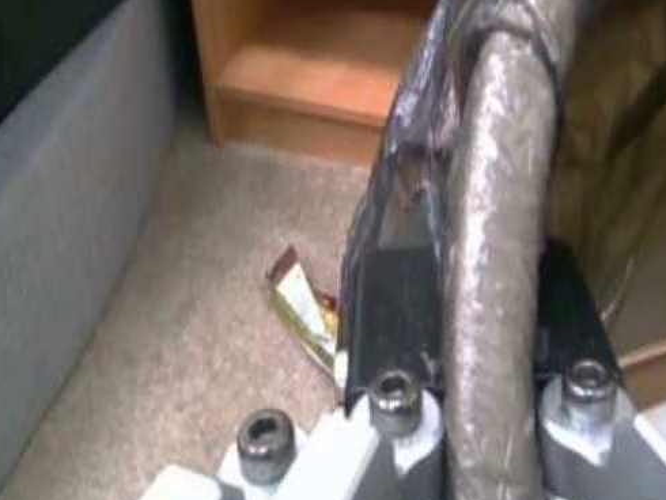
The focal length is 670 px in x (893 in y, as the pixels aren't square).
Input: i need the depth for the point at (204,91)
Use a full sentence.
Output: The camera is separated from the point at (204,91) by 0.837 m.
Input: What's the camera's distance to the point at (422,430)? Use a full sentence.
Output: Along the camera's viewing axis, the point at (422,430) is 0.100 m out.
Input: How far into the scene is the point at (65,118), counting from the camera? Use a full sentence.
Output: In camera coordinates, the point at (65,118) has a depth of 0.610 m.
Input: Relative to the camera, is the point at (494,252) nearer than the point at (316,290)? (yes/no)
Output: Yes.
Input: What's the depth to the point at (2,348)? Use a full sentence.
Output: The image puts the point at (2,348) at a depth of 0.561 m.
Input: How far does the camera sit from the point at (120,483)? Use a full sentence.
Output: Measured from the camera, the point at (120,483) is 0.592 m away.
